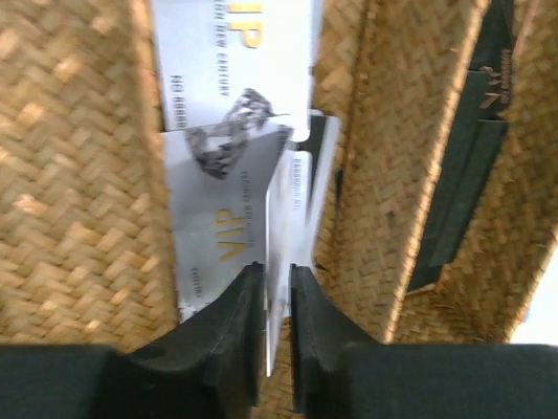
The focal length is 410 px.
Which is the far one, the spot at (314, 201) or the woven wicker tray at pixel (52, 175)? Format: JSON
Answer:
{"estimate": "spot at (314, 201)"}
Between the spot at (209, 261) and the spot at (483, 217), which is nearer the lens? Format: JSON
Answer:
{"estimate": "spot at (209, 261)"}
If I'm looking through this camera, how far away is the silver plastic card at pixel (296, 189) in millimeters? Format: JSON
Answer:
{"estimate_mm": 179}
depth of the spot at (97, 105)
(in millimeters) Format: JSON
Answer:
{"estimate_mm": 146}
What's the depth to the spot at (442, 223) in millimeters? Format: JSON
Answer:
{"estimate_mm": 218}
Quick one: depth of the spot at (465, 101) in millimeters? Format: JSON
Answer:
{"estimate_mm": 182}
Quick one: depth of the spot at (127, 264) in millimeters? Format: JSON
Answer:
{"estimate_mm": 183}
